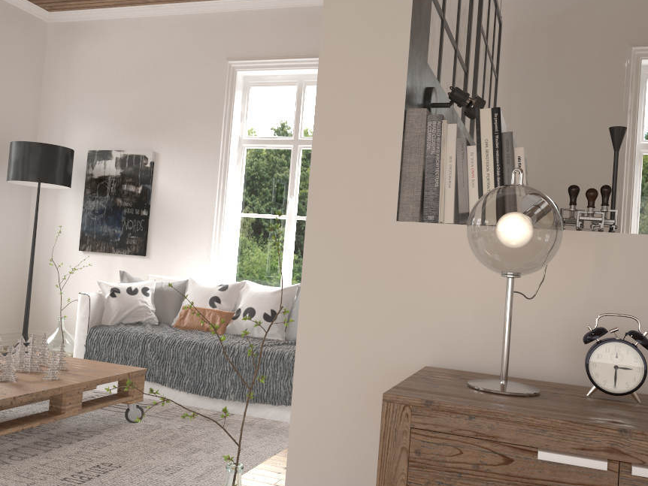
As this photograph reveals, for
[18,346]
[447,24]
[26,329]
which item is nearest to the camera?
[447,24]

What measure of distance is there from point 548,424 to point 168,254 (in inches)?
192

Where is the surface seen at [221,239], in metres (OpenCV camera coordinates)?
(-0.85, -0.02, 5.52)

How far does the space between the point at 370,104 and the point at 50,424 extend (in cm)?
278

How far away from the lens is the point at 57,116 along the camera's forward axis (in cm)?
611

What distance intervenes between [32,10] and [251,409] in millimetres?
4270

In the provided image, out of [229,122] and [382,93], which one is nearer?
[382,93]

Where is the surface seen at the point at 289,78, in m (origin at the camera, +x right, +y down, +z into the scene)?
(-0.29, -1.37, 5.55)

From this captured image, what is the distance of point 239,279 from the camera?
18.5 ft

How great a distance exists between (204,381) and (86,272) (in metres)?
2.33

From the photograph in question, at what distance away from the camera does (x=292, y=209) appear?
5.48 metres

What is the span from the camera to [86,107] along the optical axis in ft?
19.7

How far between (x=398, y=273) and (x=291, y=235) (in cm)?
392

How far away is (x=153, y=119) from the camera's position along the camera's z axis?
18.9ft

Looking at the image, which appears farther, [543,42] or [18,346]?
[543,42]

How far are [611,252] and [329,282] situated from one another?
2.09ft

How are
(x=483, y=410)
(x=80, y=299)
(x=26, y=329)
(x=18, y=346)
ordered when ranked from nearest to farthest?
(x=483, y=410) → (x=18, y=346) → (x=80, y=299) → (x=26, y=329)

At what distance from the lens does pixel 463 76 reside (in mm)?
3129

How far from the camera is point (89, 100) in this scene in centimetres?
601

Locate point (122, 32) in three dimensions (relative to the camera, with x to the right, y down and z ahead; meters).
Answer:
(-1.80, -1.88, 5.92)

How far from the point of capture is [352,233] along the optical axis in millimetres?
1621

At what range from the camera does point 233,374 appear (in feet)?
13.3

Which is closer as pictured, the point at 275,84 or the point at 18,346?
the point at 18,346
